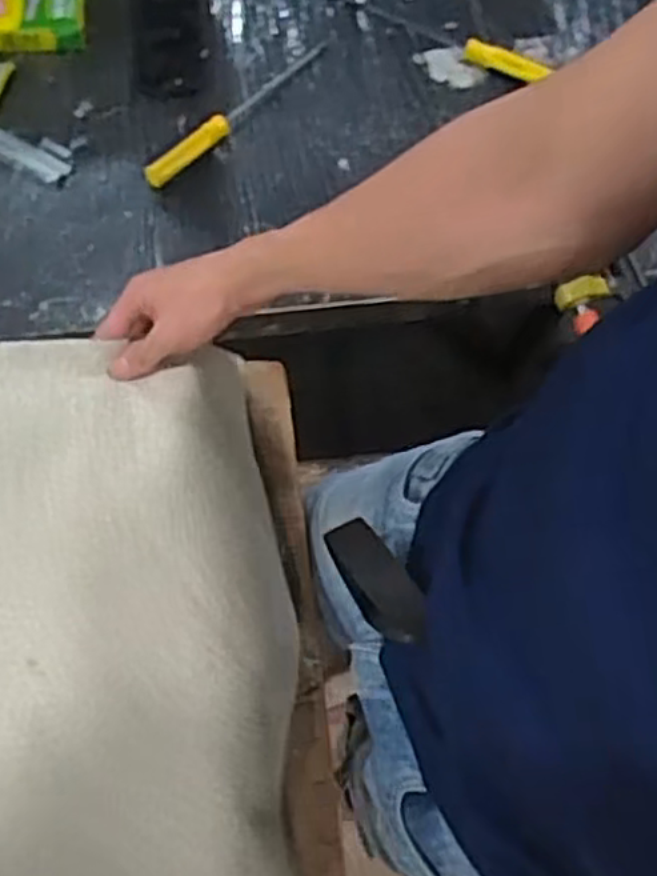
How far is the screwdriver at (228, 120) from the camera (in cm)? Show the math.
Edge pixels: (146, 183), (327, 45)
True size across the line of sight: about 26.8 cm
Apparent size = sqrt((327 - 146)^2 + (183 - 45)^2) = 228 px
Focal length: about 860 px
Depth = focal length * true size / apparent size = 860 * 26.8 / 228 = 101.1 cm
